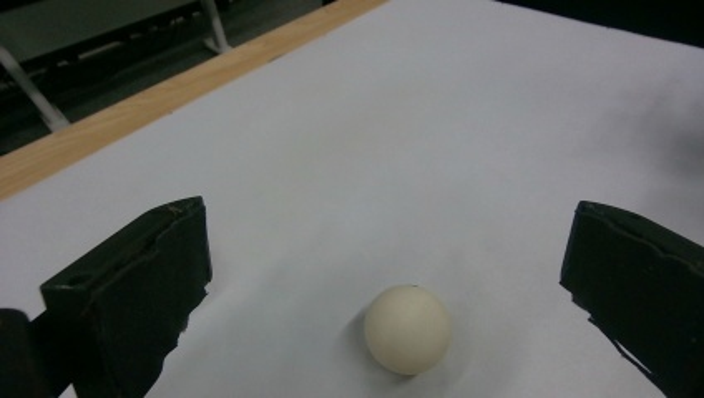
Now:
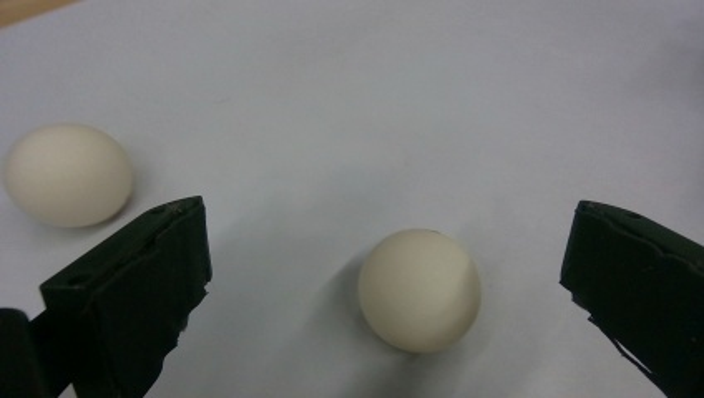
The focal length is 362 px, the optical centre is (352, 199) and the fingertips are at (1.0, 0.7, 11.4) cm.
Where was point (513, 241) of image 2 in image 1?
[485, 288]
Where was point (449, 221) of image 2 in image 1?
[432, 276]
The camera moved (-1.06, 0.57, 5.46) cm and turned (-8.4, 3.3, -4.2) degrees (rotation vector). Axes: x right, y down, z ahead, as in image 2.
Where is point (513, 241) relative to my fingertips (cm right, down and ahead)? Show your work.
Same point in image 1: (485, 288)
Lens distortion: small
Without the rotation = (485, 288) rotated by (8.4, -3.3, 4.2) degrees = (454, 240)
Shift in x = 454 - 513 = -59 px
Pixels from centre = 454 - 352 = 102 px
Depth = (focal length · move right - pixels from centre · move ahead) / shift = (362 · (-1.06) - 102 · 5.46) / (-59) = (-383.72 - 556.92) / (-59) = -940.64 / (-59) = 15.9 cm
Right of the camera = (x - centre x) · depth / focal length = (513 - 352) · 15.9 / 362 = 7.1 cm
Down from the camera = (y - centre y) · depth / focal length = (241 - 199) · 15.9 / 362 = 1.8 cm
Offset = (right, down, depth) - fingertips = (7.1, 1.8, 15.9) - (1.0, 0.7, 11.4) = (6.1, 1.1, 4.5) cm
Would closing now pinch that exact spot? no
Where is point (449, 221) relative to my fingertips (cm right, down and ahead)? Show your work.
Same point in image 1: (432, 276)
Lens distortion: small
Without the rotation = (432, 276) rotated by (8.4, -3.3, 4.2) degrees = (405, 226)
Shift in x = 405 - 449 = -44 px
Pixels from centre = 405 - 352 = 53 px
Depth = (focal length · move right - pixels from centre · move ahead) / shift = (362 · (-1.06) - 53 · 5.46) / (-44) = (-383.72 - 289.38) / (-44) = -673.1 / (-44) = 15.3 cm
Right of the camera = (x - centre x) · depth / focal length = (449 - 352) · 15.3 / 362 = 4.1 cm
Down from the camera = (y - centre y) · depth / focal length = (221 - 199) · 15.3 / 362 = 0.9 cm
Offset = (right, down, depth) - fingertips = (4.1, 0.9, 15.3) - (1.0, 0.7, 11.4) = (3.1, 0.2, 3.9) cm
Would closing now pinch that exact spot? no
